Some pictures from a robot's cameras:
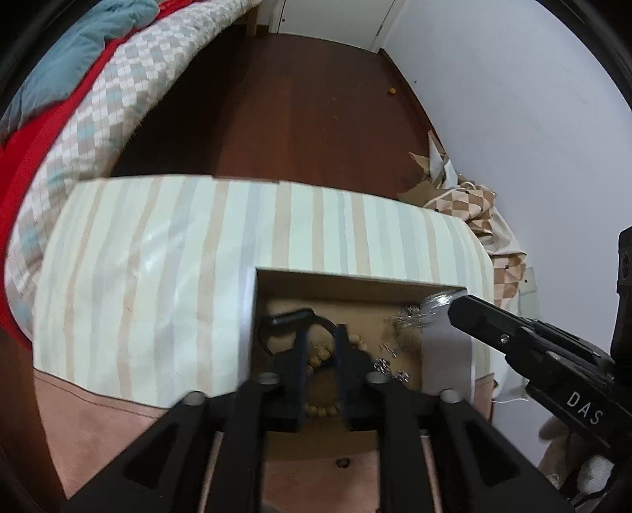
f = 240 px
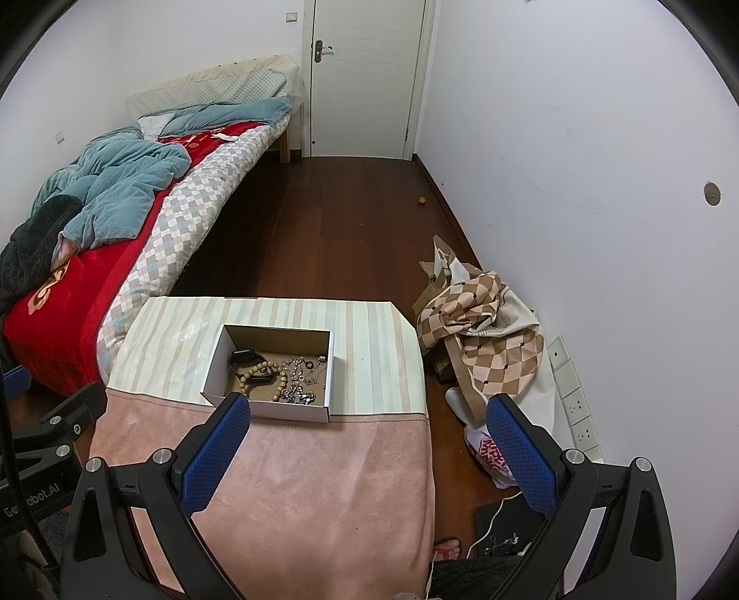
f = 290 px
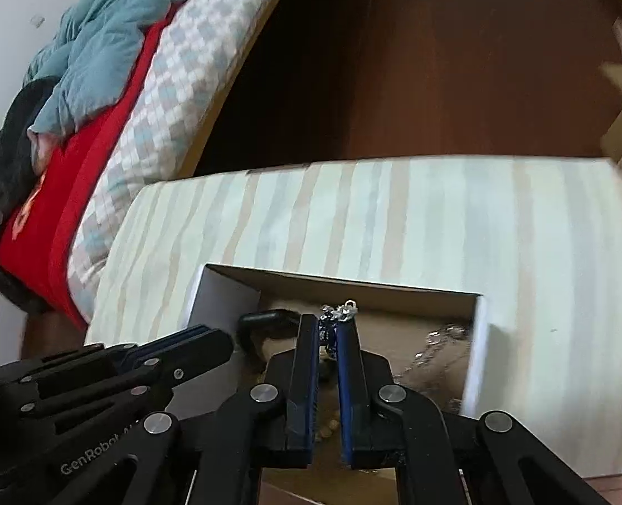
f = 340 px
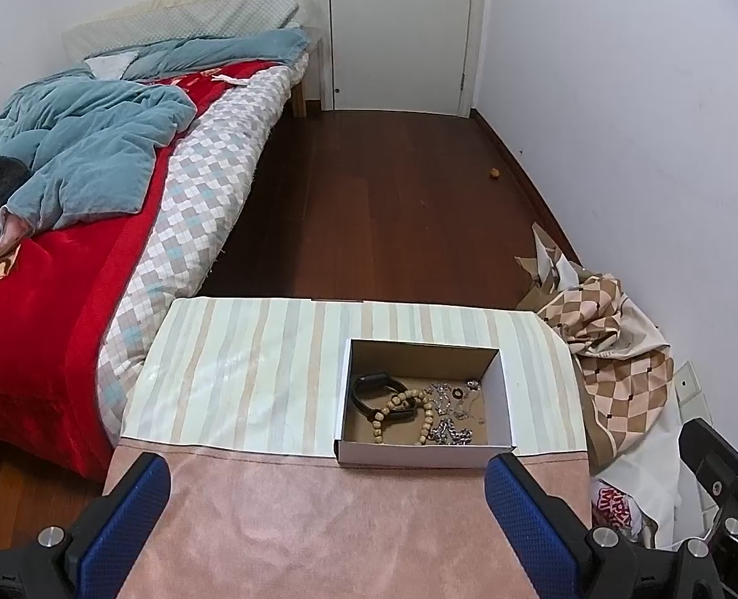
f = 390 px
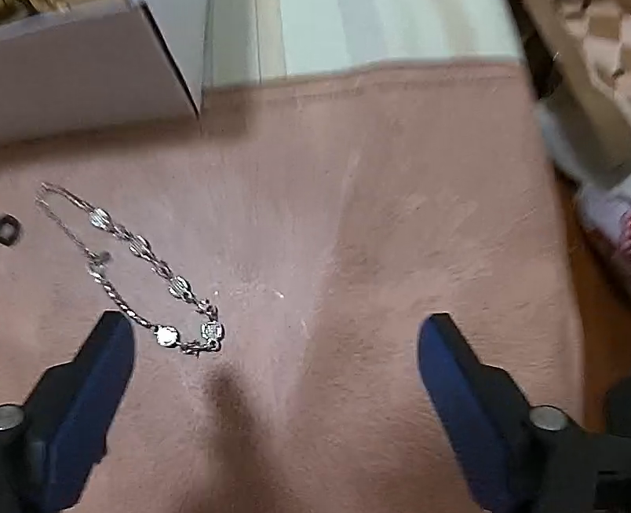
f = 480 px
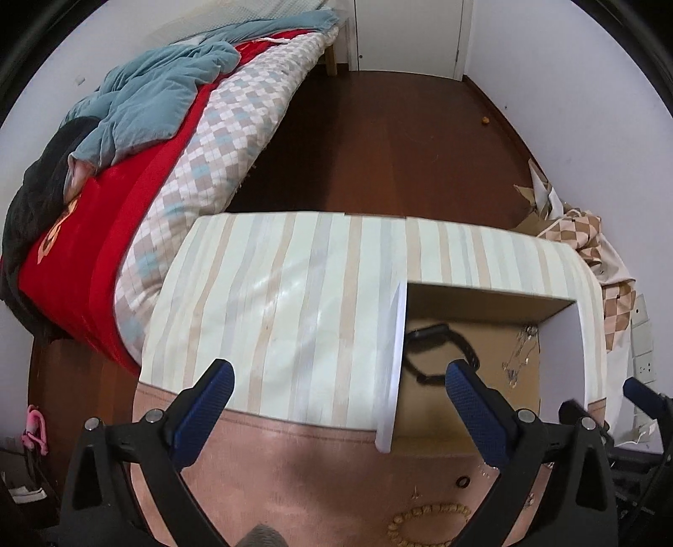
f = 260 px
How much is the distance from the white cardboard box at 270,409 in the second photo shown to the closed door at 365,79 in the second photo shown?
2.266m
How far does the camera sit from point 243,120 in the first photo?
0.816m
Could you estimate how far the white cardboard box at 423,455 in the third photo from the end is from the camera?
0.356m
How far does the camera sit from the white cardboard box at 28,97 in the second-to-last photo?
0.159m
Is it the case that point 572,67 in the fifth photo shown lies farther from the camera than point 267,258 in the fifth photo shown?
Yes
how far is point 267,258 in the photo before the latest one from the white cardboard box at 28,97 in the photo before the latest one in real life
0.115m
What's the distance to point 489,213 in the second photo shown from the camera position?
1.106m
